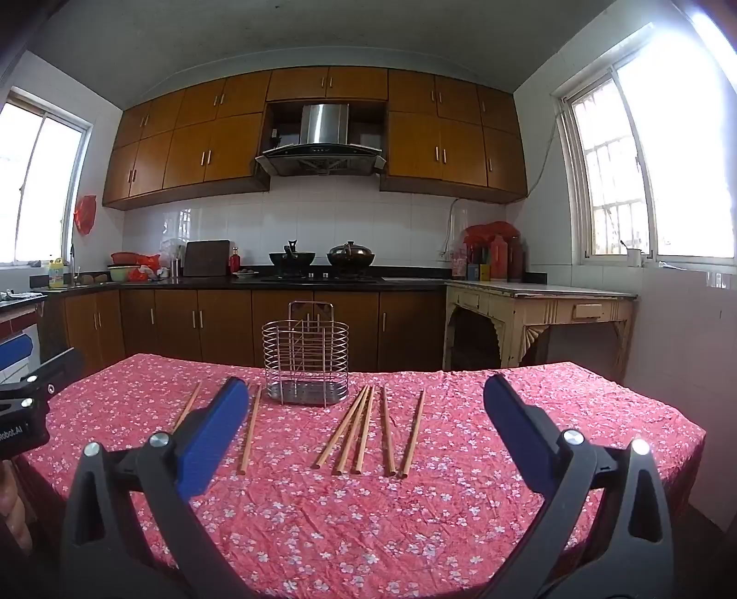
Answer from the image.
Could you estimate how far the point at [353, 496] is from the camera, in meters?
0.243 meters.
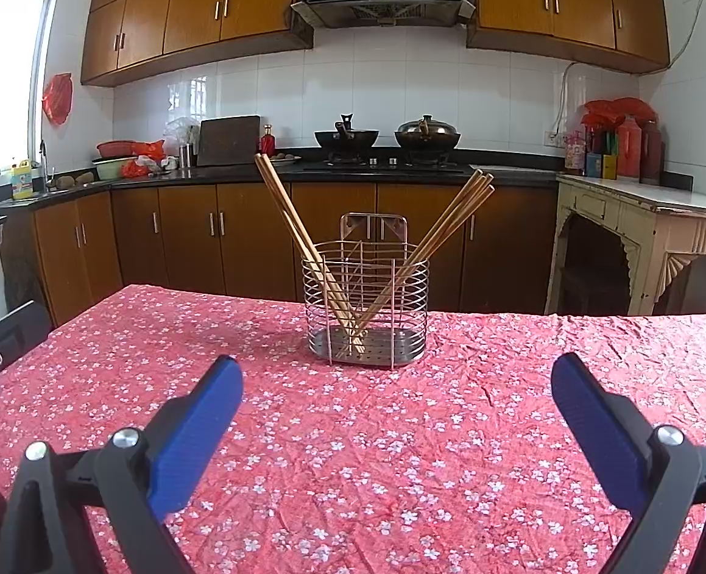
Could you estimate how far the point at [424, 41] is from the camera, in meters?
1.720 meters.
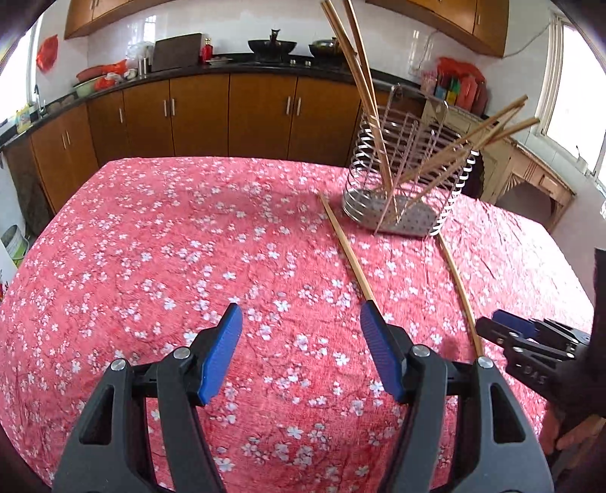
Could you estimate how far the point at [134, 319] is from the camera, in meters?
0.147 meters.
